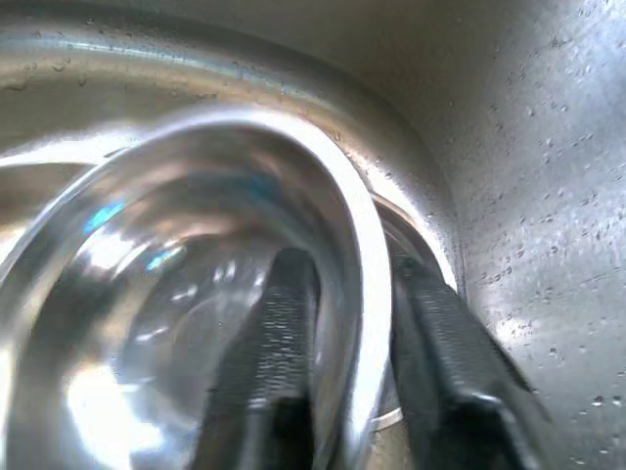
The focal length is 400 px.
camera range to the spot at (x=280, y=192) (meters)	0.118
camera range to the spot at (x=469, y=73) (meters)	0.202
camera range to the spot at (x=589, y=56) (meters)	0.151
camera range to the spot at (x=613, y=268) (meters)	0.136
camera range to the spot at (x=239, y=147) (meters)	0.118
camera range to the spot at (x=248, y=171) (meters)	0.123
